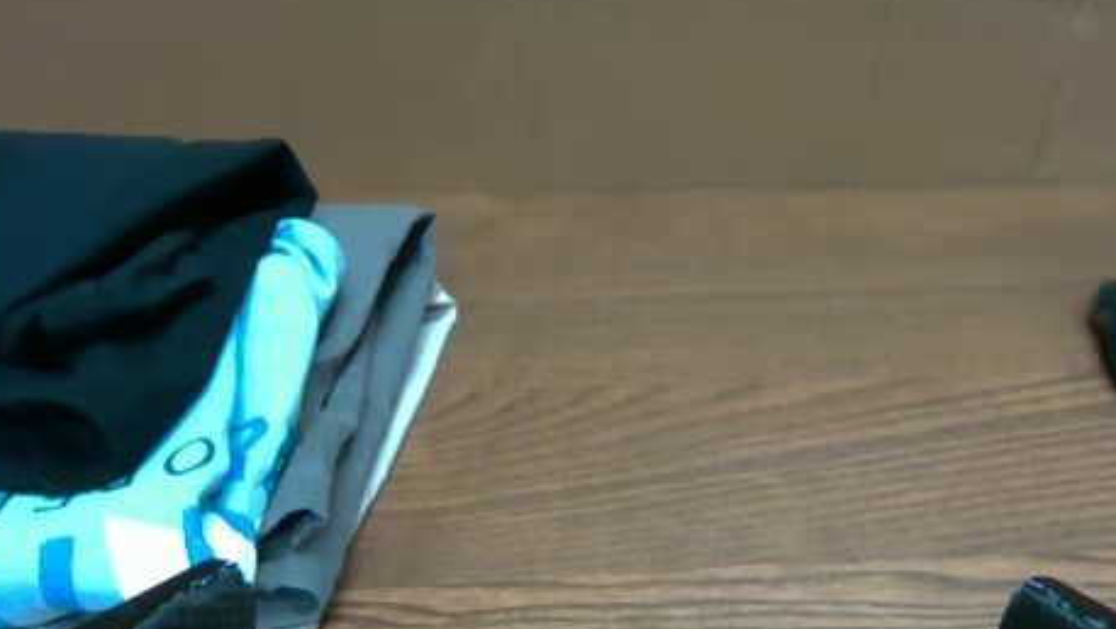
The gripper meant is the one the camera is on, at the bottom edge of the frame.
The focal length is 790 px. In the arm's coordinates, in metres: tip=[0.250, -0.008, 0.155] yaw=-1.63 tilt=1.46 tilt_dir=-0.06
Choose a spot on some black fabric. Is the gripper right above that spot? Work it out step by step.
Black fabric: pixel (59, 249)
Spot straight below the gripper: below the picture
Error right in the picture ≈ -0.197 m
Error up in the picture ≈ 0.179 m
Picture right, in the arm's axes = (cos(yaw), sin(yaw)) = (cos(-1.63), sin(-1.63)) = (-0.059, -0.998)
Picture up, in the arm's axes = (-sin(yaw), cos(yaw)) = (0.998, -0.059)
Move = error right × picture right + error up × picture up = -0.197 × (-0.059, -0.998) + 0.179 × (0.998, -0.059) = (0.190, 0.186) m
New position = tip + move = (0.250, -0.008) + (0.190, 0.186) = (0.440, 0.178) m
Length of the move = √(0.190² + 0.186²) = 0.266 m
Lined up (within 0.02 m)? 0.266 ≥ 0.02, so no
